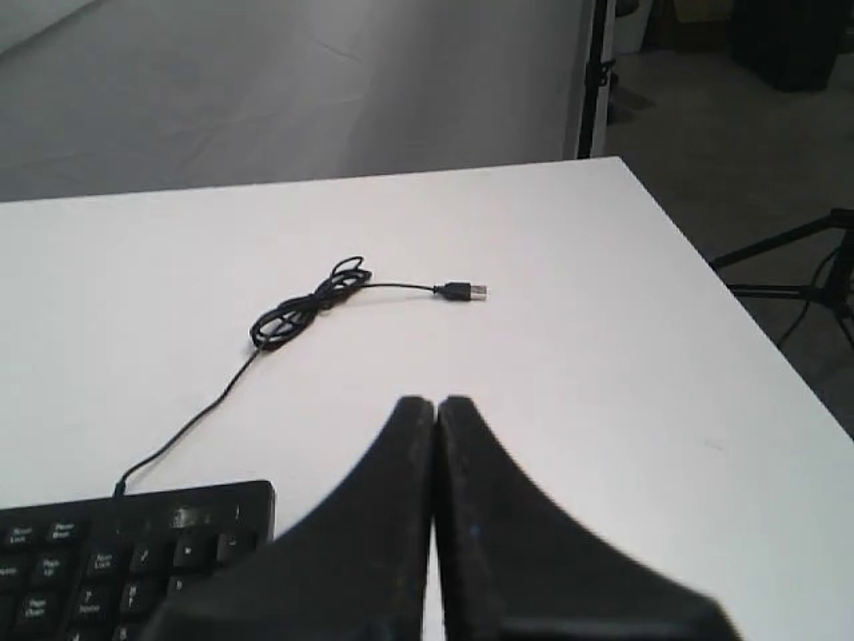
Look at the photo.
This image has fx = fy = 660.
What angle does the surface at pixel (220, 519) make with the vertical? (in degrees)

89

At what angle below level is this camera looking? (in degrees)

37

